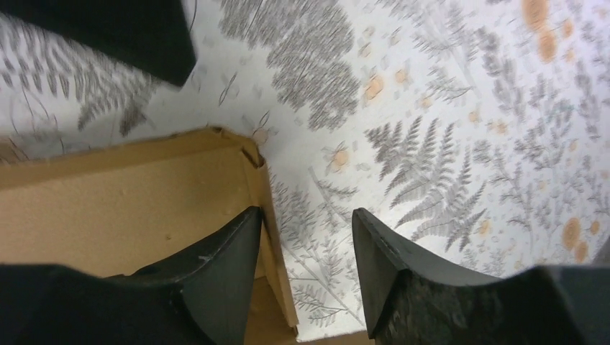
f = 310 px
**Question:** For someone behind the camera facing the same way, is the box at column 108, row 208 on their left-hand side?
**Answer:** yes

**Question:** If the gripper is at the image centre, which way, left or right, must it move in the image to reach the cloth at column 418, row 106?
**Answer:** right

